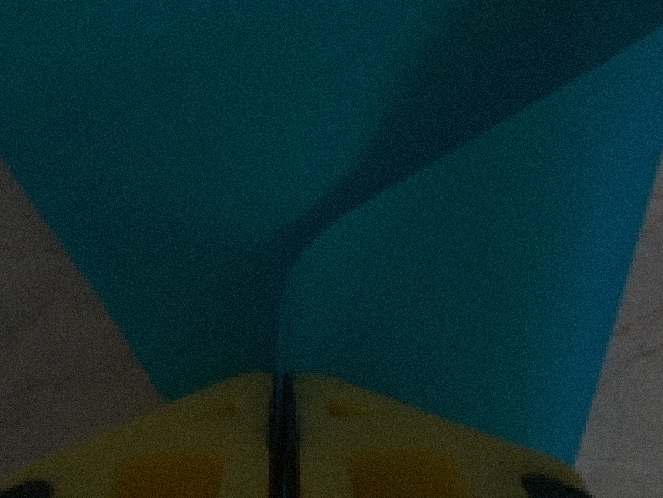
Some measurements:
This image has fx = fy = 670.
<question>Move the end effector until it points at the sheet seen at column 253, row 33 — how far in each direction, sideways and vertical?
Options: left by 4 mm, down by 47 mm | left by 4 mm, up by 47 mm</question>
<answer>left by 4 mm, up by 47 mm</answer>
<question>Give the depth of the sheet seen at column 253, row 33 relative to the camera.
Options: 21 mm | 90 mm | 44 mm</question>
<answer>90 mm</answer>
